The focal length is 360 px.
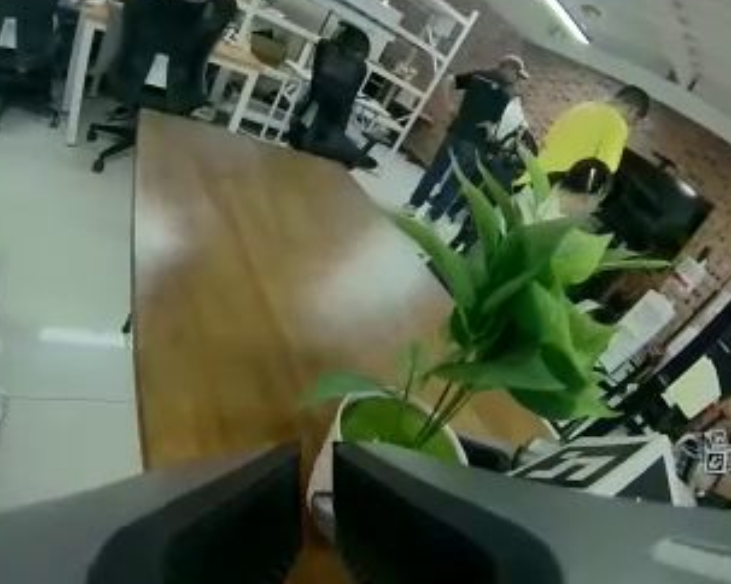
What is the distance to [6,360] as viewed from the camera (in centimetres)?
79.3

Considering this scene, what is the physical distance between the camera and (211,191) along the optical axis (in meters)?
0.587

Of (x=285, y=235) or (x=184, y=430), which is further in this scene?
(x=285, y=235)

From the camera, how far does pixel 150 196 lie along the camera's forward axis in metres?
0.488

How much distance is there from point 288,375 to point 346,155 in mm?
2178

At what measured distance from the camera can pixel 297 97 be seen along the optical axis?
2763mm

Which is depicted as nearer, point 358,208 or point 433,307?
point 433,307

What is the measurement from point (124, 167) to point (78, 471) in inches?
66.15

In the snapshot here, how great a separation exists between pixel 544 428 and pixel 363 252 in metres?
0.467

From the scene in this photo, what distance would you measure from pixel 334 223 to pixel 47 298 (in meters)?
1.102

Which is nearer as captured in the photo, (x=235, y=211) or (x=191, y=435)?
(x=191, y=435)

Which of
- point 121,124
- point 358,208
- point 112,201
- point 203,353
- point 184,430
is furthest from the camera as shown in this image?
point 121,124

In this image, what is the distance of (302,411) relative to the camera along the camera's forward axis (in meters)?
0.377

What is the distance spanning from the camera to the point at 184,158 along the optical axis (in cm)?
62.0

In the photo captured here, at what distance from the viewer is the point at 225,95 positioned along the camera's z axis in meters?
2.825

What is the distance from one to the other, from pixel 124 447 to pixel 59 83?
8.280 feet

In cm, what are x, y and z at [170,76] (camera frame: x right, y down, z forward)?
(-96.1, -108.9, 148.9)

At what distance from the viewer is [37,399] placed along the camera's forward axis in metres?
0.792

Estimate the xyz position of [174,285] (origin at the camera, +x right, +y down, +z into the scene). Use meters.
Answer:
(-0.227, -0.006, 0.400)

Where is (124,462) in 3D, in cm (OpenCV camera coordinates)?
(-66.1, 49.2, 84.4)

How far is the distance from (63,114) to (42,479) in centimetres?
230.3

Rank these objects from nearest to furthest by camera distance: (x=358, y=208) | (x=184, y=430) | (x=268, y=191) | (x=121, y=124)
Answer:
(x=184, y=430)
(x=268, y=191)
(x=358, y=208)
(x=121, y=124)

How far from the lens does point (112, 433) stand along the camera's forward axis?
876 millimetres
